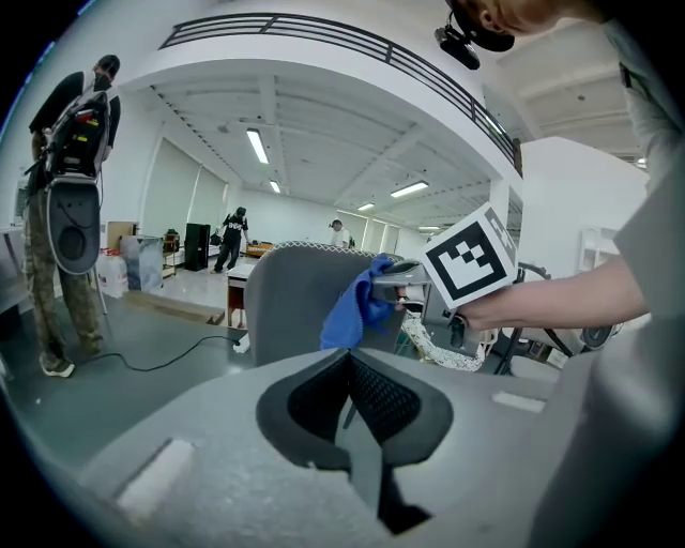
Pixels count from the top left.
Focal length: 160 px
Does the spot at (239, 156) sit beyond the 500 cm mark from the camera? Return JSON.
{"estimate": false}
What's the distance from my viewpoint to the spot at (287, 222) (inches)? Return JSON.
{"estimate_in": 192.0}
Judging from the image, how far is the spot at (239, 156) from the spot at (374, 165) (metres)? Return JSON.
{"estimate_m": 3.317}
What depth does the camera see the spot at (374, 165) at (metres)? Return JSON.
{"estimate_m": 2.805}
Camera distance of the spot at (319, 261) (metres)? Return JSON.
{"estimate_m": 0.267}
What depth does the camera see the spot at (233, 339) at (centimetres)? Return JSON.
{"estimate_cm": 98.0}
